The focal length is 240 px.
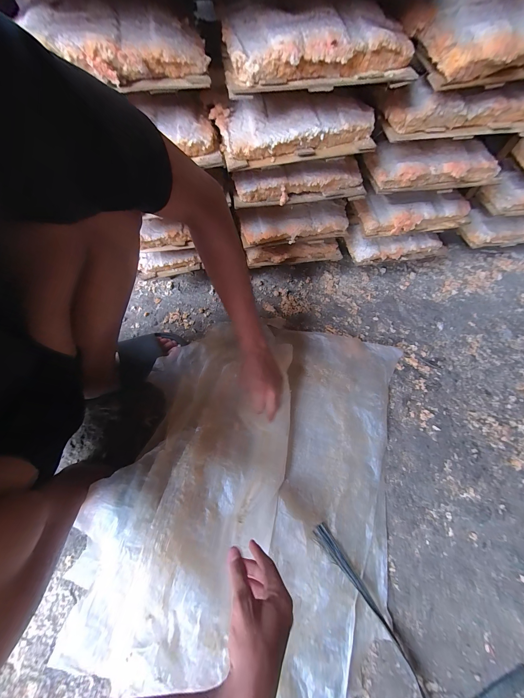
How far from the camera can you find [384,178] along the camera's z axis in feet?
1.312

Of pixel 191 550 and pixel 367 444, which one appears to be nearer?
pixel 191 550

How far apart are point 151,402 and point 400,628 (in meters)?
0.579

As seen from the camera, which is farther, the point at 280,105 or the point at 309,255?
the point at 309,255

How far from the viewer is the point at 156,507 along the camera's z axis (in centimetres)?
38.5

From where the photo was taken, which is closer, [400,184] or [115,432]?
[400,184]

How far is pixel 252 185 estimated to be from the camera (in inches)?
15.33

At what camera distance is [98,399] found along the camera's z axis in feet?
1.705

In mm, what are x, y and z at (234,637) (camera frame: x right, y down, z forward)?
(-25, 266, 221)

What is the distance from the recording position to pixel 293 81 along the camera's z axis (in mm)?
287

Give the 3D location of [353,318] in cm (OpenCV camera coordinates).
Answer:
(22.5, -7.4, 59.2)

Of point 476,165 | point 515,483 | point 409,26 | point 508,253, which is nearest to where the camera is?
point 409,26

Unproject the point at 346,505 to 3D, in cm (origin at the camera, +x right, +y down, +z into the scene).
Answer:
(14.9, 27.5, 42.1)

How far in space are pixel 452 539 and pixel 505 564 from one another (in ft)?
0.285

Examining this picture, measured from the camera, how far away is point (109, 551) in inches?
13.94

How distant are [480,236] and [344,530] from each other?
0.705m

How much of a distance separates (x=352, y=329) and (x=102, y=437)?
0.607 meters

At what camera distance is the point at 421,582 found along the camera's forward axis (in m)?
0.398

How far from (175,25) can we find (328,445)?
0.640 m

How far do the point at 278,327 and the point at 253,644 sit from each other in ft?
1.556

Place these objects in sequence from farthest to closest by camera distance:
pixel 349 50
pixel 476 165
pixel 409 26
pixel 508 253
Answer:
1. pixel 508 253
2. pixel 476 165
3. pixel 409 26
4. pixel 349 50

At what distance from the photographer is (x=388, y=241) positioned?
0.545 m

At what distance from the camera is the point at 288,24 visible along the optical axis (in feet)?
0.880
